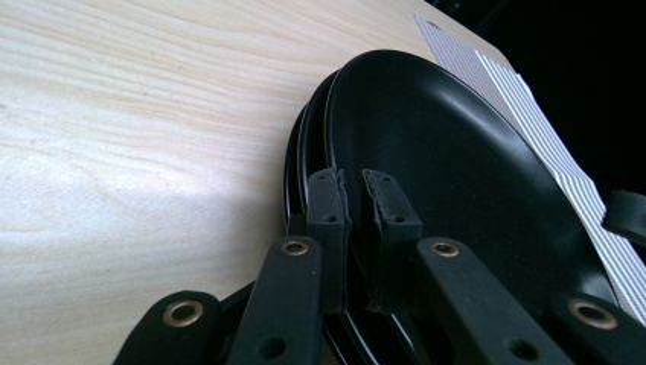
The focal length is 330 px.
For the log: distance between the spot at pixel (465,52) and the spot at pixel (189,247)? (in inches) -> 19.1
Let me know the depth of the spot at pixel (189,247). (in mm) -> 126
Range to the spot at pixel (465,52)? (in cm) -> 47.7
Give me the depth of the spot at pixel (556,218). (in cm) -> 22.7
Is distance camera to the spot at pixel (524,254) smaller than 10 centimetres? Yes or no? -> No
